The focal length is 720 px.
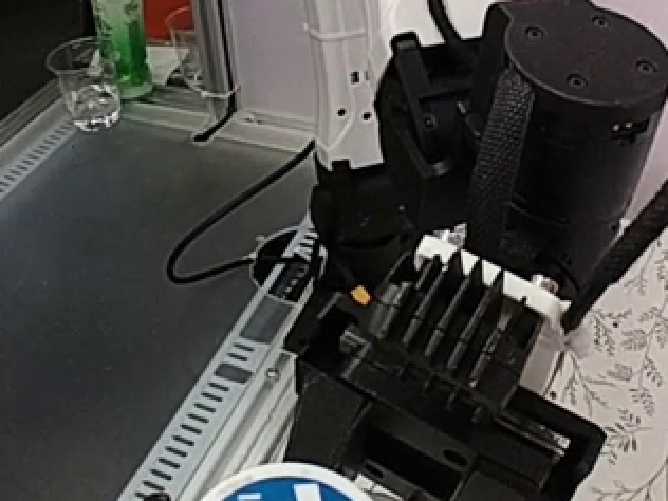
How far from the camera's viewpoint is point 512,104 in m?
0.213

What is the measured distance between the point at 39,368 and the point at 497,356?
20.77 inches

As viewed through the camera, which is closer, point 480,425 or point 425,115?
point 480,425

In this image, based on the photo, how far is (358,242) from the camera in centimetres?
54.1

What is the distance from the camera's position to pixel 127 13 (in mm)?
817

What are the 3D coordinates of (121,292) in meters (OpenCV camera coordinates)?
(-0.193, 0.041, 0.640)

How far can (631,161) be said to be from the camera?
0.213 m

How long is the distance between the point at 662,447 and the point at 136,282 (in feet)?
1.551

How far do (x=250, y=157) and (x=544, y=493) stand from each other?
0.622 metres

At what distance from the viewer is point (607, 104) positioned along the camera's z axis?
0.194m

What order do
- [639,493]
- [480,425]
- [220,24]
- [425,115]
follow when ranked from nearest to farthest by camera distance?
[480,425]
[425,115]
[639,493]
[220,24]

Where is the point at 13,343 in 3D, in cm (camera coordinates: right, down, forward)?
(-28.2, 8.9, 59.6)

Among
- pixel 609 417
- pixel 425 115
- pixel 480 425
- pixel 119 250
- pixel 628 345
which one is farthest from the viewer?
pixel 119 250

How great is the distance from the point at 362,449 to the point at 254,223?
0.502 meters

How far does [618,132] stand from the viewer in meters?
0.200

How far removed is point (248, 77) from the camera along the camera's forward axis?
81.3cm

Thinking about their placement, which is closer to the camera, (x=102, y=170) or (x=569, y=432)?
(x=569, y=432)

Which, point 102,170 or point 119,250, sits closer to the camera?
point 119,250

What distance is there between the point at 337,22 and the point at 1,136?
0.565m

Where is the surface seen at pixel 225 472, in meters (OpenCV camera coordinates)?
(-0.076, 0.162, 0.505)

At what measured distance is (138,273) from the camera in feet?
2.160

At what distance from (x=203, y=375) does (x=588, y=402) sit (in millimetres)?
306

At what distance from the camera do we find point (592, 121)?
198mm
